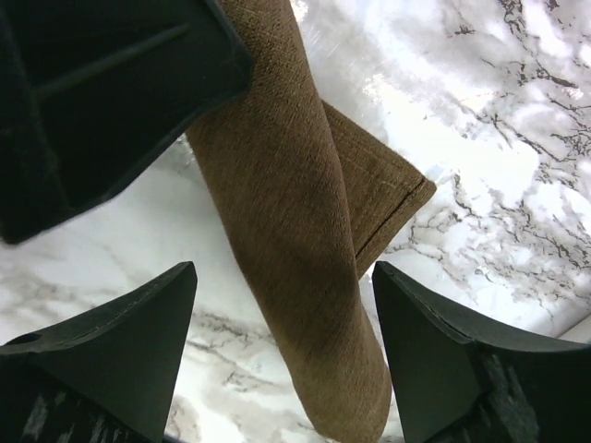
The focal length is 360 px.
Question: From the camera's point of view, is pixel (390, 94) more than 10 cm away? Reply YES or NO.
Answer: YES

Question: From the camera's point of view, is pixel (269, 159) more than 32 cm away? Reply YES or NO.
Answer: NO

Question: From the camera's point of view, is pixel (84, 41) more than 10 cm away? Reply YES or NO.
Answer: NO

